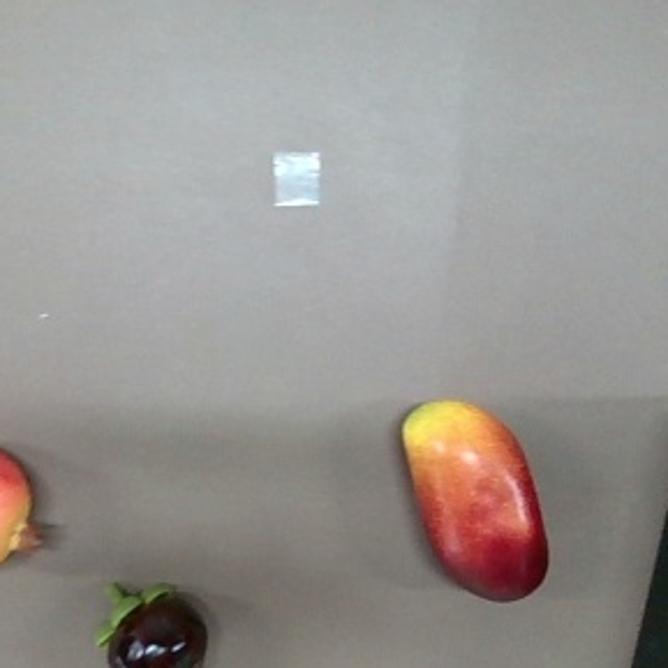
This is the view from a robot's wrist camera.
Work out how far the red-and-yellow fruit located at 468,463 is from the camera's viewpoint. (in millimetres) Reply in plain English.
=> Relative to the camera, the red-and-yellow fruit located at 468,463 sits at a depth of 481 millimetres.
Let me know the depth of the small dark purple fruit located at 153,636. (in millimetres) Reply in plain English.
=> Relative to the camera, the small dark purple fruit located at 153,636 sits at a depth of 510 millimetres.
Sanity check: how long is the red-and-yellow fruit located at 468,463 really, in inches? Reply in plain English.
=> Judging from the image, the red-and-yellow fruit located at 468,463 is about 4.5 inches long.
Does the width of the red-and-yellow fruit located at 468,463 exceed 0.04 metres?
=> yes
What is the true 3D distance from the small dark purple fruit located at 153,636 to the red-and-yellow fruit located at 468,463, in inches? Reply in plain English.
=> The direct distance between the small dark purple fruit located at 153,636 and the red-and-yellow fruit located at 468,463 works out to 7.9 inches.
